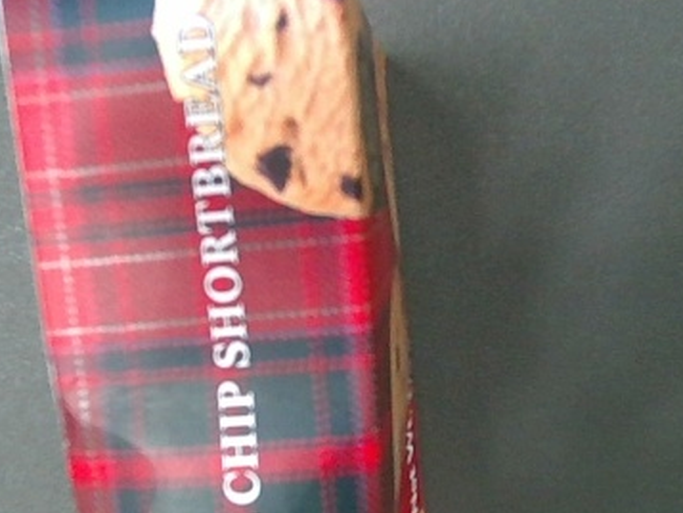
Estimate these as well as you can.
So how far is the surface at (347, 498) from the box located at (230, 362)?
A. 0.4 inches
B. 0.8 inches
C. 0.1 inches
D. 0.2 inches
B. 0.8 inches
I'm trying to tell which is farther from the camera, the surface at (572, 58) or the surface at (60, 295).
A. the surface at (572, 58)
B. the surface at (60, 295)
A. the surface at (572, 58)
i need the depth for the box located at (230, 362)
A. 3.3 inches
B. 5.3 inches
A. 3.3 inches
